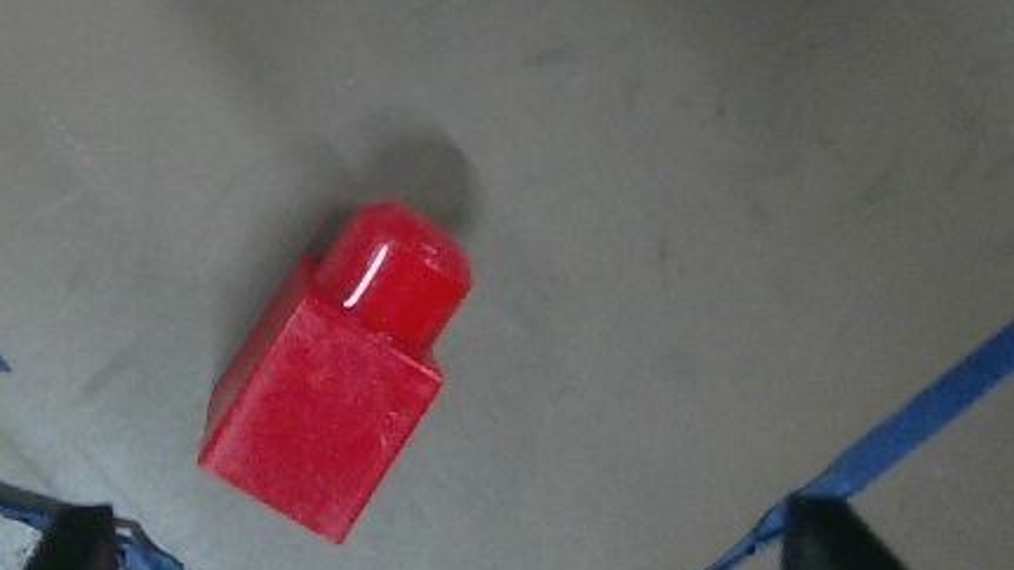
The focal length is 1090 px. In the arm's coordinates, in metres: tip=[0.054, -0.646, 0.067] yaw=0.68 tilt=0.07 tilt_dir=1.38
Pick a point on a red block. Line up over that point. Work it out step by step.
Red block: at (337, 387)
Where the gripper would land: (417, 434)
Gap right in the picture ~ -0.014 m
Gap up in the picture ~ 0.010 m
Picture right, in the arm's axes = (cos(yaw), sin(yaw)) = (cos(0.68), sin(0.68)) = (0.778, 0.629)
Picture up, in the arm's axes = (-sin(yaw), cos(yaw)) = (-0.629, 0.778)
Move = gap right * picture right + gap up * picture up = -0.014 * (0.778, 0.629) + 0.010 * (-0.629, 0.778) = (-0.017, -0.001) m
Goal = tip + move = (0.054, -0.646) + (-0.017, -0.001) = (0.037, -0.647) m
Distance to move = sqrt((-0.017)**2 + (-0.001)**2) = 0.017 m
Lined up to begin with (within 0.02 m)? 0.017 < 0.02, so yes
